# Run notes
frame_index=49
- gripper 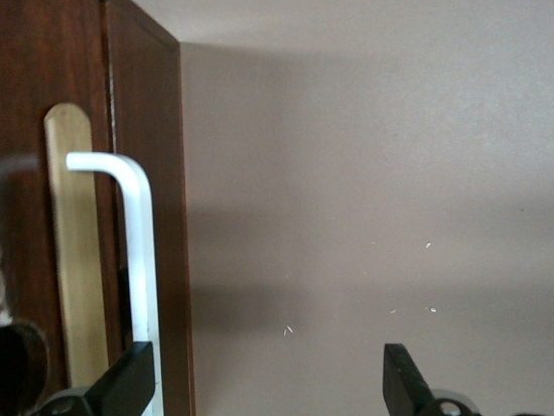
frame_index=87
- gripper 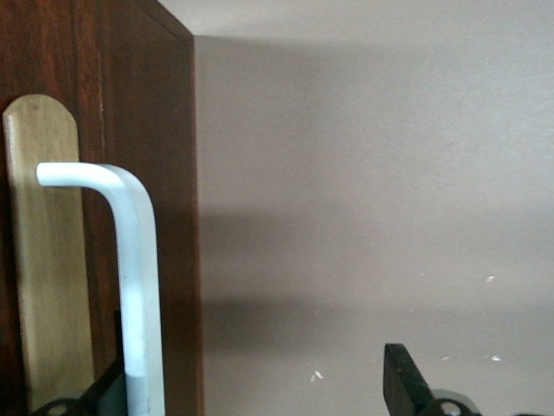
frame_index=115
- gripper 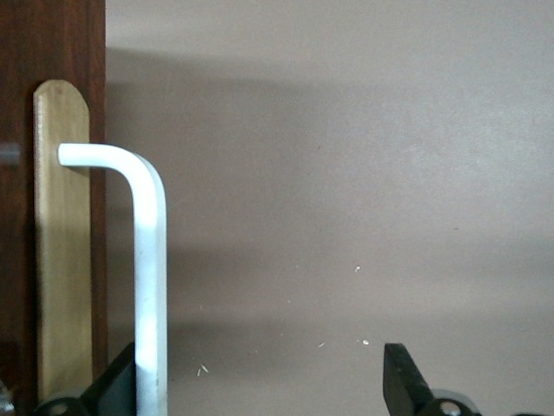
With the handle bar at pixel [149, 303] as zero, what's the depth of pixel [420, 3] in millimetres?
147 mm
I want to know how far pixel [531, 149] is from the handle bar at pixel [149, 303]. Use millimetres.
280 mm
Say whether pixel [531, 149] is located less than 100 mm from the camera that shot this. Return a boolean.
False
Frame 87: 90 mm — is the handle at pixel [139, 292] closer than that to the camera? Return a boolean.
False
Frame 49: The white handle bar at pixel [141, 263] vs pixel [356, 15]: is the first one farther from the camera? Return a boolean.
False
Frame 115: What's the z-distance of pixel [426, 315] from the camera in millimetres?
281 mm
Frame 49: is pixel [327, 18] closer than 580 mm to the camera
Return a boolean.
True
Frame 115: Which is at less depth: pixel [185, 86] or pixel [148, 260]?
Pixel [148, 260]
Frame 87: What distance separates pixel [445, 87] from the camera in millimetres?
245 mm
